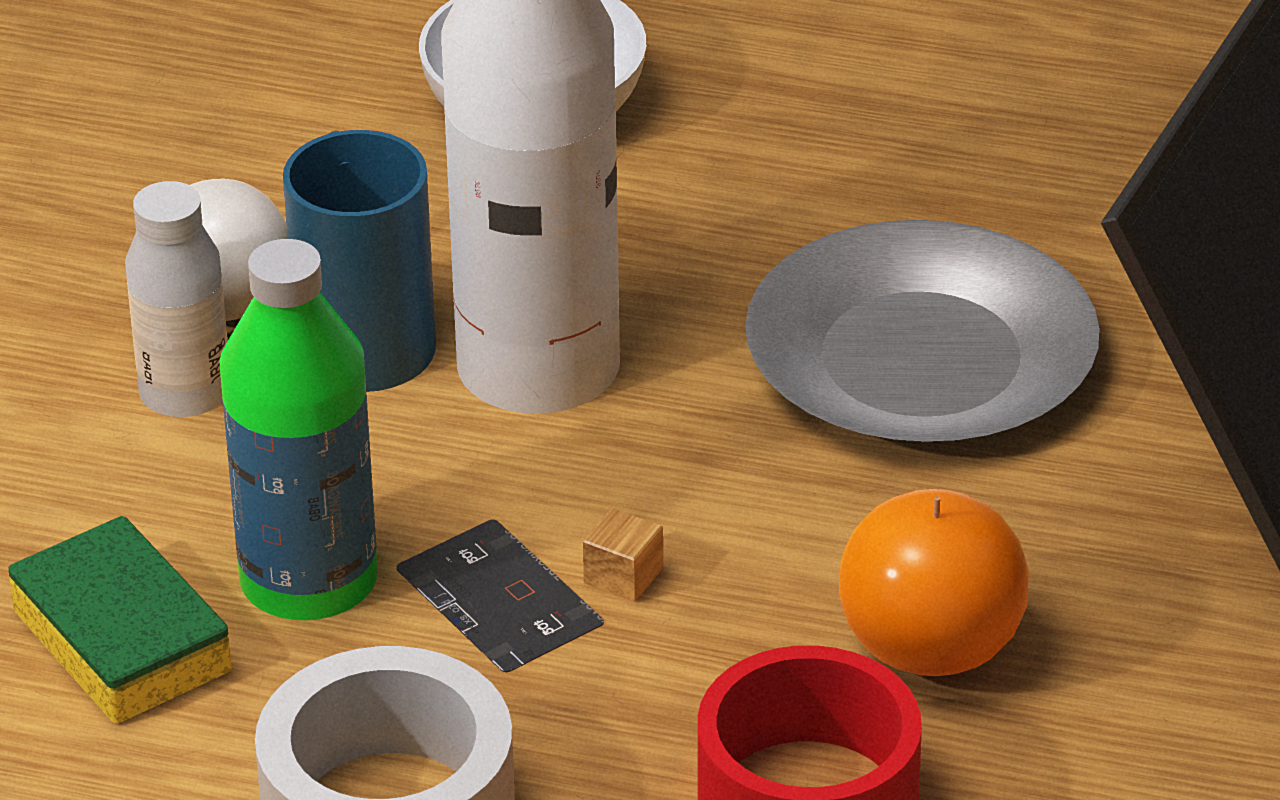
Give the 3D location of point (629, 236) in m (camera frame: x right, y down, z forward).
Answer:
(-0.005, -0.079, 2.178)

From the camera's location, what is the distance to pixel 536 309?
80.22 inches

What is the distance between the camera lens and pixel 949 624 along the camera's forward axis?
6.210ft

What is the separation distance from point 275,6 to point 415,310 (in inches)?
12.35

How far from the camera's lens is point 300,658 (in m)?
1.95

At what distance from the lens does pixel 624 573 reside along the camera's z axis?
196.9 cm

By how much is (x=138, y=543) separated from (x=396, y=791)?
0.17 m

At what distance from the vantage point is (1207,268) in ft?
6.33

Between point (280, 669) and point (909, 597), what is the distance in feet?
0.90

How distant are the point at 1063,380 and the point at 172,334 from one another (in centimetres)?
40.5

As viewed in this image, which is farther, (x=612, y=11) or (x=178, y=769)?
(x=612, y=11)

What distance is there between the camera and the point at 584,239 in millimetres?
2022

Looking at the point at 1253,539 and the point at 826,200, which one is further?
the point at 826,200

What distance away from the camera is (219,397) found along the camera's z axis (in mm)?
2081

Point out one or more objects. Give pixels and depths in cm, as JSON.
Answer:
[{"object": "card", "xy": [500, 595], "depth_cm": 198.0}, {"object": "mug", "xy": [369, 243], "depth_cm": 203.5}]

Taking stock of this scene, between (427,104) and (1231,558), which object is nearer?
(1231,558)

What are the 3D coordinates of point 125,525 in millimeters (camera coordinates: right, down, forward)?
(-225, 55, 1979)

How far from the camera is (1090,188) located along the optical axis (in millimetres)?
2203
